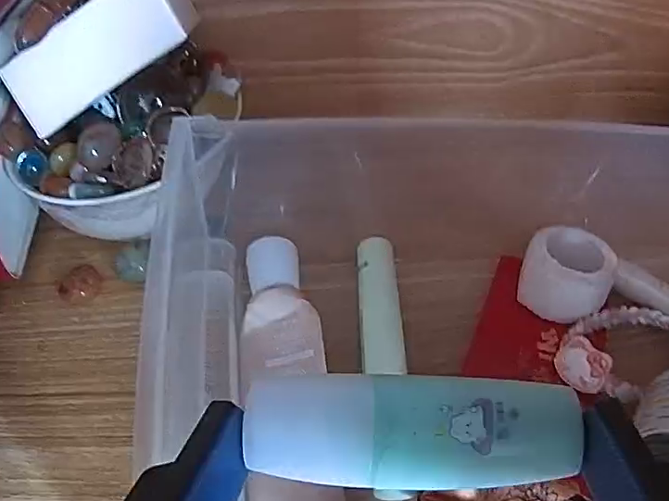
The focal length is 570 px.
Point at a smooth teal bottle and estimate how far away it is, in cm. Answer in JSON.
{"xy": [413, 434], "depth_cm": 11.0}
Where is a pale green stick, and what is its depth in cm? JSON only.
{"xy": [383, 309], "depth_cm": 21.5}
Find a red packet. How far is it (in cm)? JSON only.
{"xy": [515, 332], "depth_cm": 22.3}
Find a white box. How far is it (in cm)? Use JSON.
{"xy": [98, 50], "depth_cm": 17.5}
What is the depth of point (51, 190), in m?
0.188
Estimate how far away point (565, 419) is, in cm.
11.4
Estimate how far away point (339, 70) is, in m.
0.290
